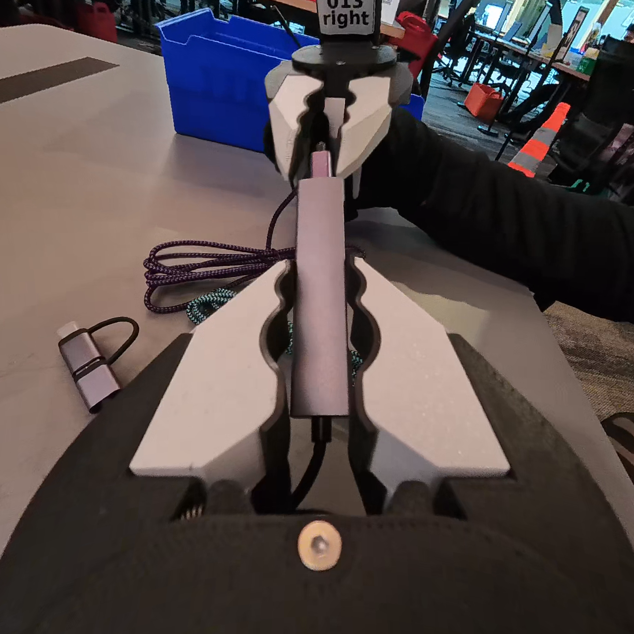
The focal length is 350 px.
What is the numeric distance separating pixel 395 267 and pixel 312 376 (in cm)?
21.7

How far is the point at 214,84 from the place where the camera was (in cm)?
36.5

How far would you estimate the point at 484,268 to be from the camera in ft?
1.162

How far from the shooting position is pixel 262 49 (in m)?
0.501

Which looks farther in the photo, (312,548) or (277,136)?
(277,136)

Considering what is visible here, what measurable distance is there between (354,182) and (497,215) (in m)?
0.182

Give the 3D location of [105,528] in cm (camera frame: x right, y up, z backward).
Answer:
(-3.3, -3.2, -5.7)

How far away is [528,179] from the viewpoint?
0.329m

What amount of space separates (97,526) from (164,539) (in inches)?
0.54

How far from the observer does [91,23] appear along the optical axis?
2.543m

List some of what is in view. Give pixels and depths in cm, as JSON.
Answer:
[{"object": "grey adapter plug", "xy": [90, 367], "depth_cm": 18.0}, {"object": "blue bin", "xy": [218, 82], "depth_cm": 36.4}, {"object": "grey bar-shaped hub", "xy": [318, 289], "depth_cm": 13.8}, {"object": "grey table", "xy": [37, 197], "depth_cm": 27.6}]

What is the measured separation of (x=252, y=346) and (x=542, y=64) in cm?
470.0

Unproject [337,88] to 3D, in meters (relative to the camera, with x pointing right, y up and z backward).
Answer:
(0.014, 0.155, -0.231)

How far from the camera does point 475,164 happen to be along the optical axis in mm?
322

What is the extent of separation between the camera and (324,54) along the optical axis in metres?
0.235

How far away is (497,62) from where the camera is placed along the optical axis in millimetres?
4717

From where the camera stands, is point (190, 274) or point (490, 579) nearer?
point (490, 579)

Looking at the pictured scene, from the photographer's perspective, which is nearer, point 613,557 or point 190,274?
point 613,557
